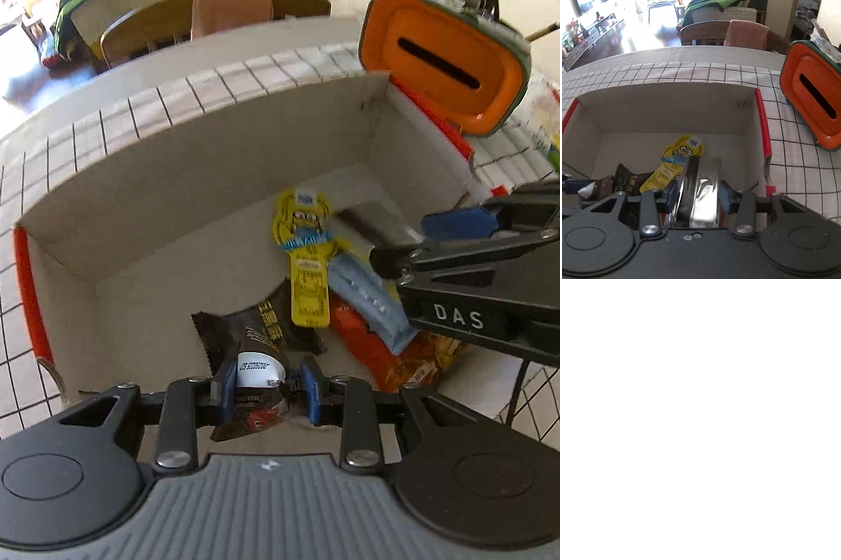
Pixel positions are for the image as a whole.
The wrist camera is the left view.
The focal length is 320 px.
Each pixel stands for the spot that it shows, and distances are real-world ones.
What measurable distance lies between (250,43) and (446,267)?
421 mm

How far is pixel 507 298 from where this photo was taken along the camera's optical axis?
68 mm

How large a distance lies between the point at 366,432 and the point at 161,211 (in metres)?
0.191

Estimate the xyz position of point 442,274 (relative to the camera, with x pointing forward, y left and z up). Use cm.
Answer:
(9.8, -5.4, 0.2)

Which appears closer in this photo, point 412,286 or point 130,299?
point 412,286

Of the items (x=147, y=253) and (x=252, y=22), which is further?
(x=252, y=22)

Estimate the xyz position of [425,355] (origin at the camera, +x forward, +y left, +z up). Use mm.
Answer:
(190, -94, -48)

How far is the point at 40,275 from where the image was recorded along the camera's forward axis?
0.141 metres

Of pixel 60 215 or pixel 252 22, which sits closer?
pixel 60 215

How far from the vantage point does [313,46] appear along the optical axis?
36.1 centimetres

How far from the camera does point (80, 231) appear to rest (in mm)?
175

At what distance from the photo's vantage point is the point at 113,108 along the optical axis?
30.3 centimetres

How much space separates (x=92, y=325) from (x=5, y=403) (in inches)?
5.32

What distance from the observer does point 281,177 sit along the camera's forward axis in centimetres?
24.6

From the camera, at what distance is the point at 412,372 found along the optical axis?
0.186m

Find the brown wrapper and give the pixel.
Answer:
(255,331)

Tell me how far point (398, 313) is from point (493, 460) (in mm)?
135

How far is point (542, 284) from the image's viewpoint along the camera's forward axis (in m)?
0.065

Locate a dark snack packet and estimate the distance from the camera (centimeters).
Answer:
[257, 379], 12.8 centimeters
